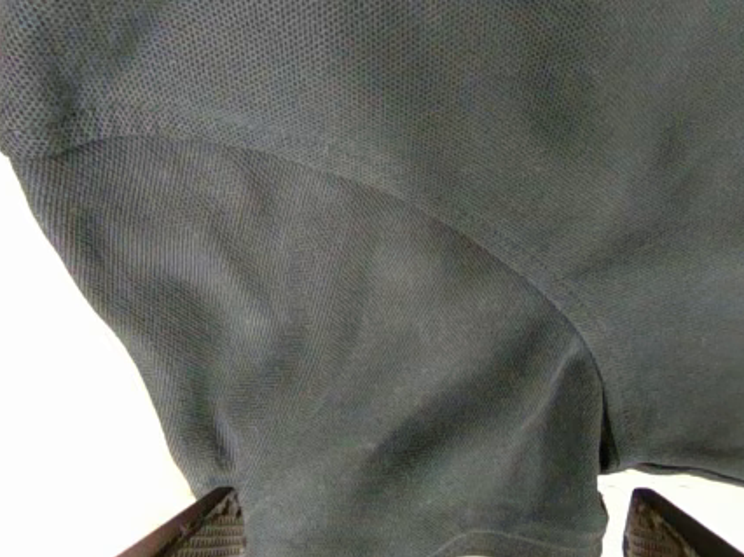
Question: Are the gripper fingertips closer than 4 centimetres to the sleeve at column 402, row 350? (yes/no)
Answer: no

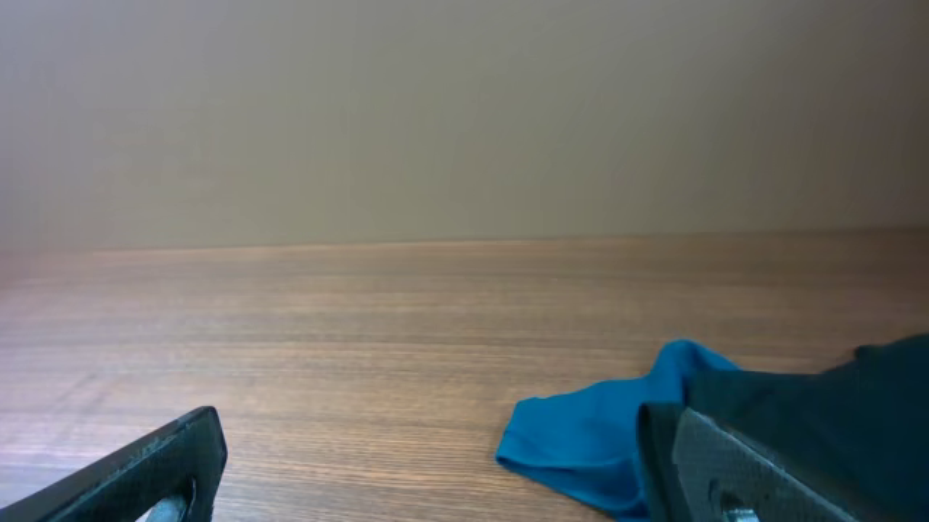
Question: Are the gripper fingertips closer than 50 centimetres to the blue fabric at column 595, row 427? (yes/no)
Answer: yes

